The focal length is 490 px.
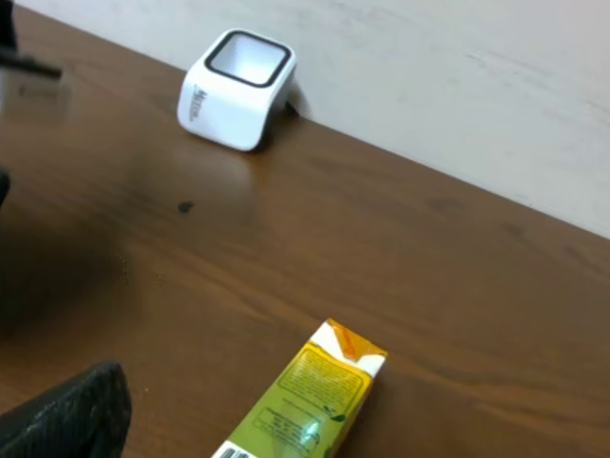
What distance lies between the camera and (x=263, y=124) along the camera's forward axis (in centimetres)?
48.1

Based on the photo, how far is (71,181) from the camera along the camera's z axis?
15.67 inches

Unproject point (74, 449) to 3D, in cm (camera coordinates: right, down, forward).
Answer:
(-3.6, 3.5, 8.2)

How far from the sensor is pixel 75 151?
434 millimetres

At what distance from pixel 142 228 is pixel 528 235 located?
0.399 meters

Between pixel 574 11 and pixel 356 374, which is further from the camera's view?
pixel 574 11

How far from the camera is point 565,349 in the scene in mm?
376

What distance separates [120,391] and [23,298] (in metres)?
0.237

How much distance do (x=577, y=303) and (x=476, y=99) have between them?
0.819ft

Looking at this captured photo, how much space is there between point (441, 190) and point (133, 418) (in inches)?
16.33

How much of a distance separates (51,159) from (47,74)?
7.41 inches

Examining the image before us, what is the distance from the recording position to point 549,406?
322 millimetres

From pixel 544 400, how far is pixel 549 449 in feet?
0.136

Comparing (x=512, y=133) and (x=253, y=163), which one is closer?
(x=253, y=163)

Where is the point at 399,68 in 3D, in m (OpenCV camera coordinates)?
(0.110, -0.185, 0.548)

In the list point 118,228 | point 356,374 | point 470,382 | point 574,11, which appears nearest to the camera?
point 356,374

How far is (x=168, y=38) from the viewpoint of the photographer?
62.7cm

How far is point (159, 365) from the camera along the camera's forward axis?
11.13 inches

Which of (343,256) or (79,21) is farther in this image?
(79,21)

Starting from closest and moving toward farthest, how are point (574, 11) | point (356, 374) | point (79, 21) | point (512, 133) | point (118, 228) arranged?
1. point (356, 374)
2. point (118, 228)
3. point (574, 11)
4. point (512, 133)
5. point (79, 21)

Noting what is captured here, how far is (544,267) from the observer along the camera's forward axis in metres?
0.475

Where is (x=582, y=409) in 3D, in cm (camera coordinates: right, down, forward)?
(19.9, 13.0, 32.6)

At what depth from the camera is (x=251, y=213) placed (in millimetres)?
425
